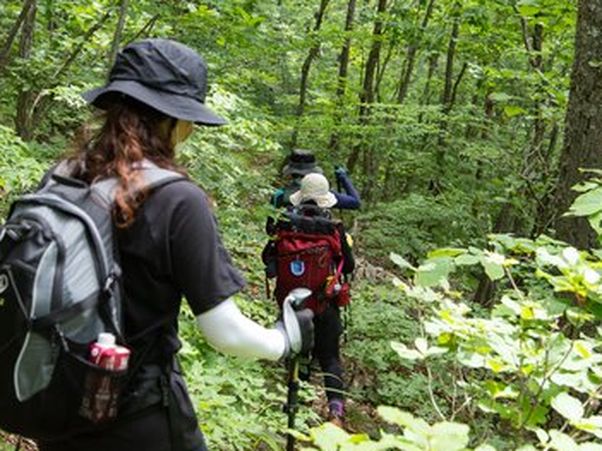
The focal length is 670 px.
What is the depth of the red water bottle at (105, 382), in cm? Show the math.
Endpoints: (112, 334), (97, 422)
Actual span ≈ 22.6 cm
Apparent span = √((112 - 97)² + (422 - 334)²) = 89 px
Distance = focal length × actual span / apparent span = 670 × 22.6 / 89 = 170.1 cm
